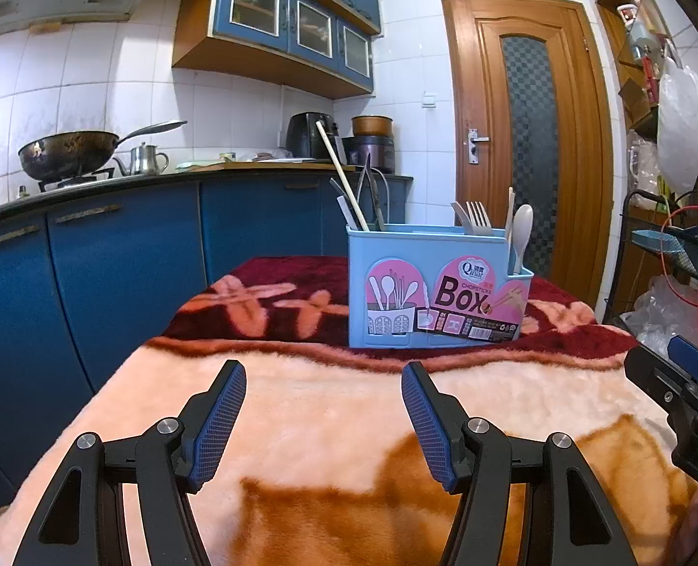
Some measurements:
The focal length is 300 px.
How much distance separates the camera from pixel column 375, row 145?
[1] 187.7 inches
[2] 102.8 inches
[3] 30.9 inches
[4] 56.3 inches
4
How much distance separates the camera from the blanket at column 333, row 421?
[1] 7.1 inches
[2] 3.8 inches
1
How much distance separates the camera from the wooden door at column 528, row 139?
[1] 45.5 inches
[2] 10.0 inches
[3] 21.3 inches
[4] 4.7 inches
1
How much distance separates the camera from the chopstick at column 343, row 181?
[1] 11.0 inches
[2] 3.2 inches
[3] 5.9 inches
1
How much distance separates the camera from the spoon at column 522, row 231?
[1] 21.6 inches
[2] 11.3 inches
2
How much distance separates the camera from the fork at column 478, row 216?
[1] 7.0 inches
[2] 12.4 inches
2
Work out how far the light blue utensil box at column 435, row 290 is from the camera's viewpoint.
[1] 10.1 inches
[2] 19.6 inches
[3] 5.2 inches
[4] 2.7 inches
1
